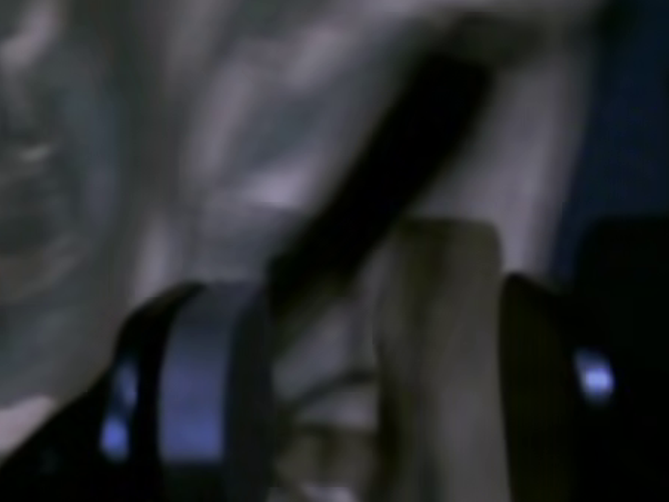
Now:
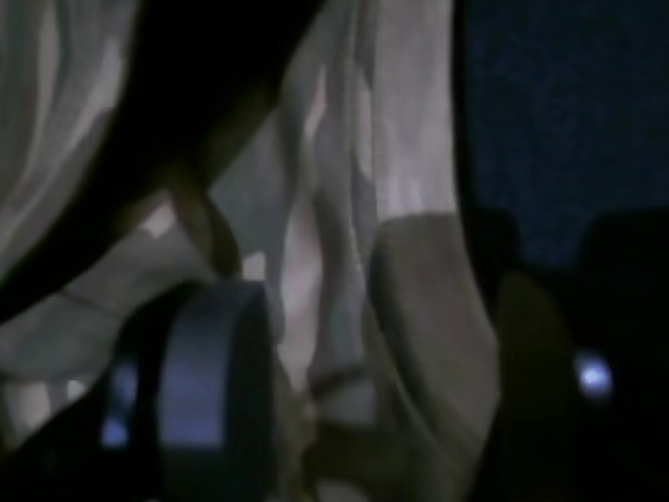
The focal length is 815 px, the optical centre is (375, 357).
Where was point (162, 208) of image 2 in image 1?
hidden
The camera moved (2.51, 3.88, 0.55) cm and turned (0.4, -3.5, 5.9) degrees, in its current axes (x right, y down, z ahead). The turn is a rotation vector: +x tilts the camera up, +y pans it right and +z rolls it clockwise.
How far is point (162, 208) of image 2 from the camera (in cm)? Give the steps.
Same point in image 1: hidden, so can't triangulate
Depth by eye ≈ 16.4 cm
